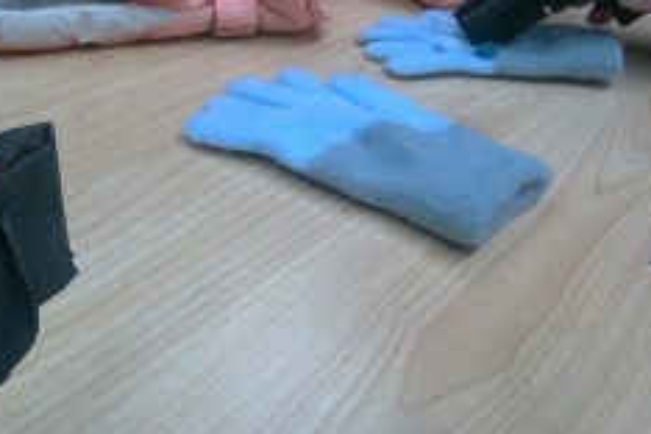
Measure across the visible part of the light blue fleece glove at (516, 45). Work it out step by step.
Real span ≈ 13.3 cm
Edges: (362, 43), (621, 47)
Apparent span = sqrt((621 - 362)^2 + (47 - 43)^2) = 259 px
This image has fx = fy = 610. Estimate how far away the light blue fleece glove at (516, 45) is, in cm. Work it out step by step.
Distance = focal length * real span / apparent span = 610 * 13.3 / 259 = 31.3 cm
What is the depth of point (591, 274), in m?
0.191
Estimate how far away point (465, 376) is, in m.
0.155
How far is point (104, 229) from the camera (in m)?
0.196
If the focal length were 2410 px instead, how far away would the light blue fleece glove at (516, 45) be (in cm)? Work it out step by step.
Distance = focal length * real span / apparent span = 2410 * 13.3 / 259 = 123.8 cm
